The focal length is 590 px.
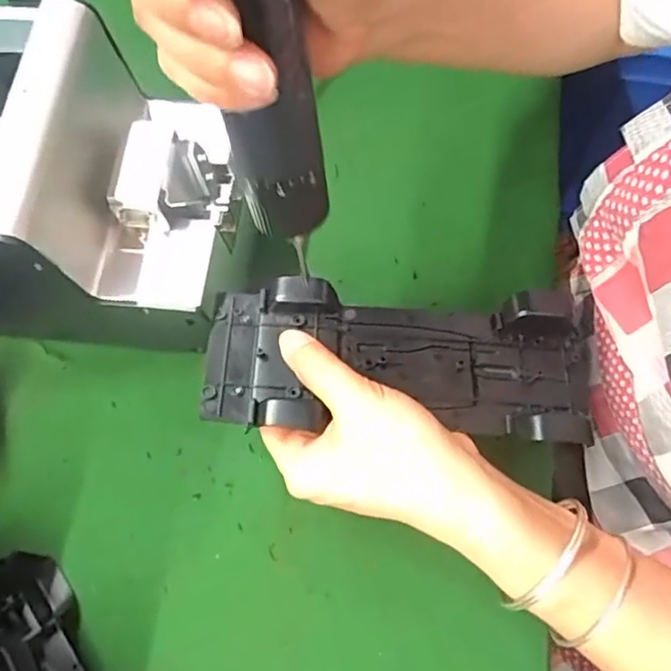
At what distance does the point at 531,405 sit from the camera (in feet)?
0.981

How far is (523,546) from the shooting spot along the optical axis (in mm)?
250

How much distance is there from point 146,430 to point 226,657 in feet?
0.444

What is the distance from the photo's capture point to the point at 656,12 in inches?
12.32

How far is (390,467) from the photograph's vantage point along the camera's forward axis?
262 mm

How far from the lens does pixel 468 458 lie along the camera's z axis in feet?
0.855

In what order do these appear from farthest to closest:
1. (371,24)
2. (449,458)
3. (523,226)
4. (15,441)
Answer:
(523,226) > (15,441) > (449,458) > (371,24)

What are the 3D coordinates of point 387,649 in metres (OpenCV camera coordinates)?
(0.027, 0.165, 0.308)

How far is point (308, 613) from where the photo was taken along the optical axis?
1.033 feet

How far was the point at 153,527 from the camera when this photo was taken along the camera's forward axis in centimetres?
33.8

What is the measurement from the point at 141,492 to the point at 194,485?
0.106 feet

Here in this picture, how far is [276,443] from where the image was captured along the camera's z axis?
28.0 cm

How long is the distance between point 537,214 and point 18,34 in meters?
0.318

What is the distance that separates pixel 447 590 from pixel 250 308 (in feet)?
0.605

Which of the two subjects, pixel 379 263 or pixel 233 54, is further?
pixel 379 263

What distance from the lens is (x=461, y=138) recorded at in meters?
0.402

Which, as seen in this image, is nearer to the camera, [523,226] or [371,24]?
[371,24]

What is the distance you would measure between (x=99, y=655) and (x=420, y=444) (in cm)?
20.7

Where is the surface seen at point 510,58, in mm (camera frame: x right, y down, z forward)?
(93, -147, 318)

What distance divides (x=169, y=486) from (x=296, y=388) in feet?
0.385

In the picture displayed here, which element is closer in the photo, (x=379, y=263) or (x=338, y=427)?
(x=338, y=427)

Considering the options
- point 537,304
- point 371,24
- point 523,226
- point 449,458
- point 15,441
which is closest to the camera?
point 371,24

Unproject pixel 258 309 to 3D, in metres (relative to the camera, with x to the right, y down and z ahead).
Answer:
(-0.040, -0.013, 0.308)
